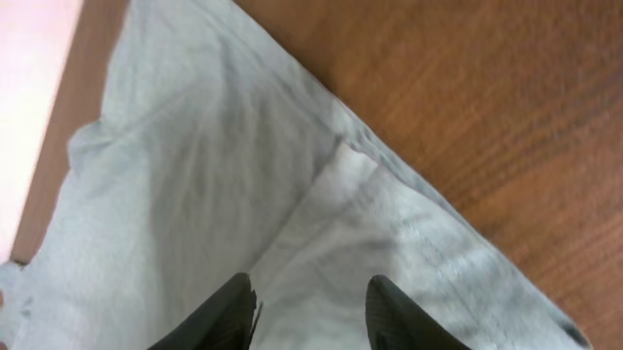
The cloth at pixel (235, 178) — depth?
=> approximately 209mm
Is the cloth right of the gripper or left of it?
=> left
